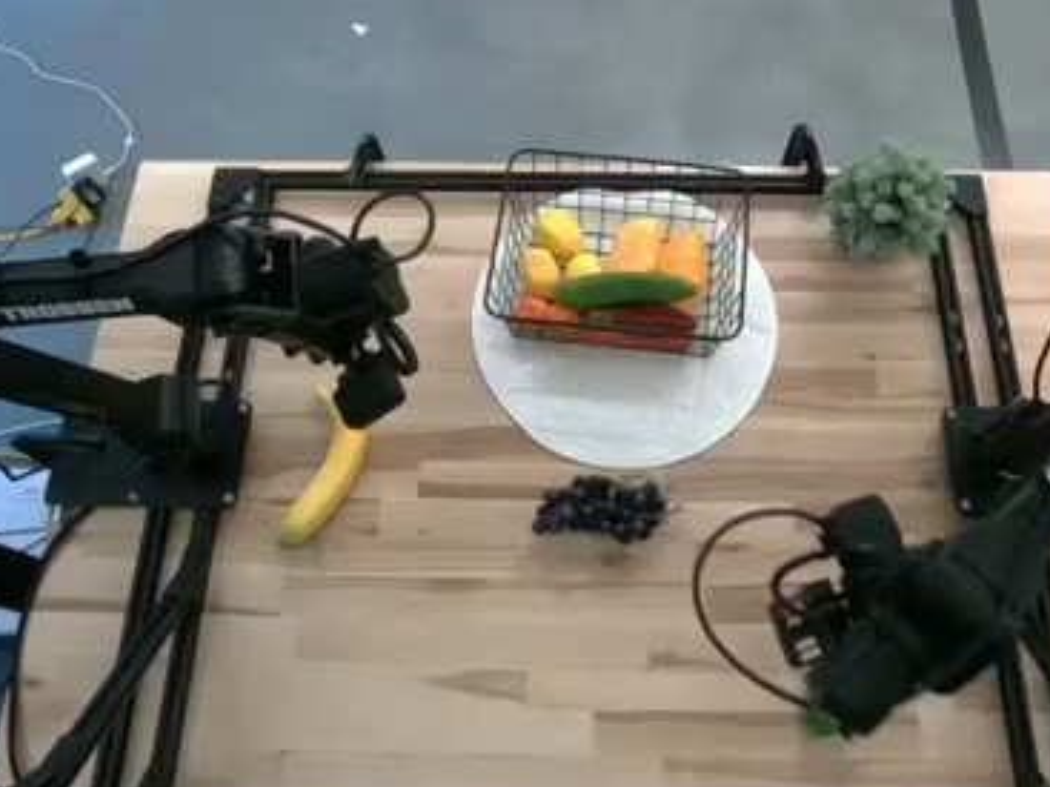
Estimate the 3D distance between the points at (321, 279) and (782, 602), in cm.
45.5
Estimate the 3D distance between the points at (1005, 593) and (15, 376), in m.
0.78
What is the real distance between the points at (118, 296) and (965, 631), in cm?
63.2
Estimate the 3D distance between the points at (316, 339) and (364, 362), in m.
0.07
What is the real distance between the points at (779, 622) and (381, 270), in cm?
43.1
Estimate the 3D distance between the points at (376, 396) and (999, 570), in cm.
52.2
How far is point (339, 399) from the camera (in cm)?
83.6
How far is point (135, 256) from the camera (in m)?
0.69
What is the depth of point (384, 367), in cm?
83.5
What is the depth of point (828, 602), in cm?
76.2
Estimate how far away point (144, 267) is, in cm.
68.7
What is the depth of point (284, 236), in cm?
74.1
